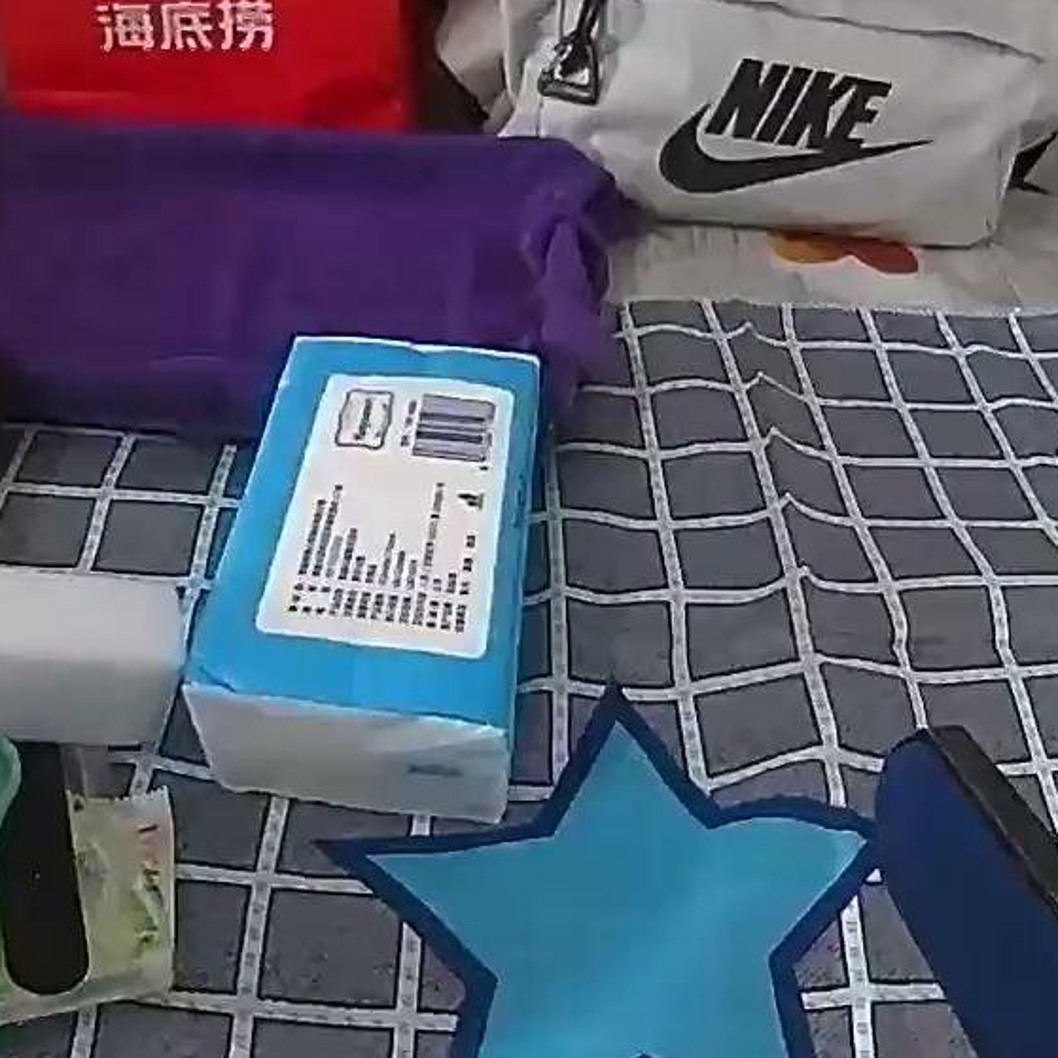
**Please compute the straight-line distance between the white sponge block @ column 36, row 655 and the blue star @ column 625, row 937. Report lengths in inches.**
7.0 inches

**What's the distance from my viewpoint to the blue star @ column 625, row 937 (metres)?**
0.293 metres

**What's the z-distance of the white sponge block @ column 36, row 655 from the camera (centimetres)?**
29.9 centimetres

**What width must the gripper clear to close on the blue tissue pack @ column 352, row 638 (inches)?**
3.5 inches

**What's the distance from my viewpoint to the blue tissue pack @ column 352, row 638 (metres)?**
0.315 metres

